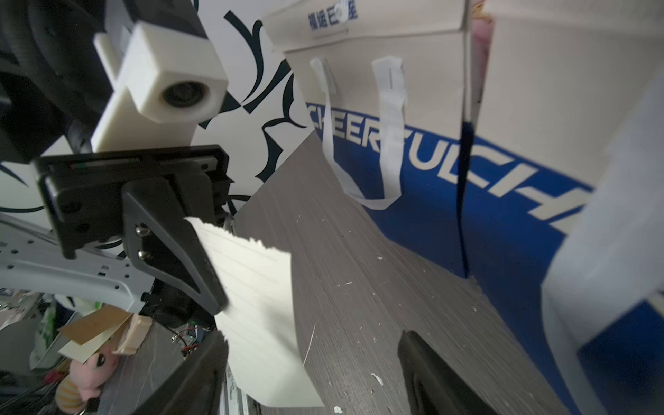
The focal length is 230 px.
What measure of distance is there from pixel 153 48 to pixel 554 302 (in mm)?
202

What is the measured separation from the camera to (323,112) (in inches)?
8.46

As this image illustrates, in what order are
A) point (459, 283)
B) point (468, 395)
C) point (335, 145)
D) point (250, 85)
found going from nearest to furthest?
point (468, 395), point (335, 145), point (459, 283), point (250, 85)

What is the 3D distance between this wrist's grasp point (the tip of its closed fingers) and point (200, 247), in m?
0.08

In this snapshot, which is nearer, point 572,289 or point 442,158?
point 572,289

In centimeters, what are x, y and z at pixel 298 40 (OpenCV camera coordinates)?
(-1.6, -12.3, 18.1)

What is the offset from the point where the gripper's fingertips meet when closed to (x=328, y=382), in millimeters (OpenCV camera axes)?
(10, 153, 198)

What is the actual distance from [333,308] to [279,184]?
1.150 feet

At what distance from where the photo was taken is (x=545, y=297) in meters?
0.12

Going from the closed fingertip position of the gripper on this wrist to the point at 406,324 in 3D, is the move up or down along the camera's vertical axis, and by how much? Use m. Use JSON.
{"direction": "down", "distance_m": 0.075}

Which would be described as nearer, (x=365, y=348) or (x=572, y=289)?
(x=572, y=289)

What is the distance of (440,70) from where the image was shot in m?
0.12

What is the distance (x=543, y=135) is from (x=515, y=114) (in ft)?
0.04

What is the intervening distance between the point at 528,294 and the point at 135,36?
0.23 m

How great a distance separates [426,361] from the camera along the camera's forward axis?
0.260ft

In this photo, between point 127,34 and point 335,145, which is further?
point 335,145

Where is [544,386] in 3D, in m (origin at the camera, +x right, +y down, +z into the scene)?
(0.182, 0.134, 0.188)

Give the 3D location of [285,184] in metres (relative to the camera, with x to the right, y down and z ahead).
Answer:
(-0.087, -0.058, 0.586)

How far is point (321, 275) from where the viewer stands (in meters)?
0.38

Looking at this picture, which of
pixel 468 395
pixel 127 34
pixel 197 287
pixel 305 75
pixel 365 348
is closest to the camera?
pixel 468 395

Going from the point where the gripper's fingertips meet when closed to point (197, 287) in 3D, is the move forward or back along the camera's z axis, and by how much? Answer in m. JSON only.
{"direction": "forward", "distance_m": 0.045}

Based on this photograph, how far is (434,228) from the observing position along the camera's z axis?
0.20 metres

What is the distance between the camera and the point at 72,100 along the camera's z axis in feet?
0.49

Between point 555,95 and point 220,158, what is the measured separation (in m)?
0.19

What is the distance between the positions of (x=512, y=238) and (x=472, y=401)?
9.5cm

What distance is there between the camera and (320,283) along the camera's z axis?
37.4 cm

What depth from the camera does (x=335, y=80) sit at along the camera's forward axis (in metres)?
0.18
